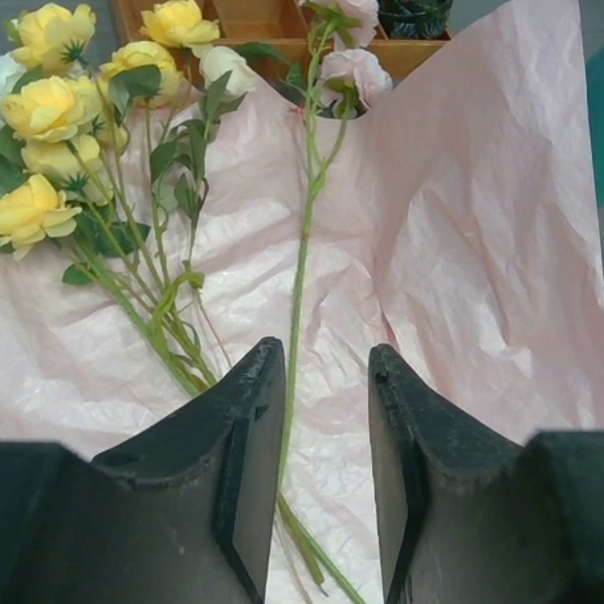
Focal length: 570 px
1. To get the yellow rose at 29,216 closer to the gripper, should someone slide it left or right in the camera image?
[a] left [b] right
[b]
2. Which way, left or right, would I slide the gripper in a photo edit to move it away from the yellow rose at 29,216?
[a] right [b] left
[a]
